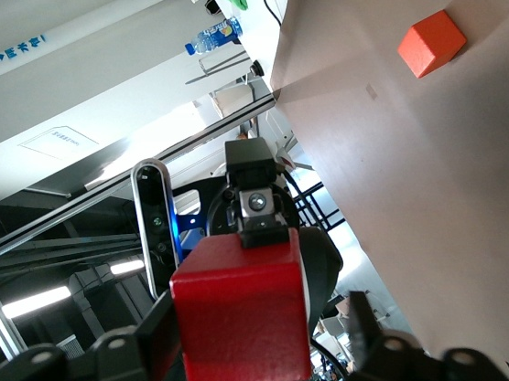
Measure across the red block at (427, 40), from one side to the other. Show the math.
Physical span ≈ 6.0 cm
Opposite edges: (416, 24), (445, 63)
Span in the image = √((445 − 416)² + (63 − 24)²) = 49 px
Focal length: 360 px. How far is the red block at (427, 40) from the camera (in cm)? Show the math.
Depth = focal length × physical span ÷ span in the image = 360 × 6.0 ÷ 49 = 44.1 cm
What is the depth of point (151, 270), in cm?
23.6
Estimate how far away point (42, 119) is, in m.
2.324
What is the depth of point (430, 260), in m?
0.819
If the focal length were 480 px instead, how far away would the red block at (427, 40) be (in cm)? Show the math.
Depth = focal length × physical span ÷ span in the image = 480 × 6.0 ÷ 49 = 58.8 cm
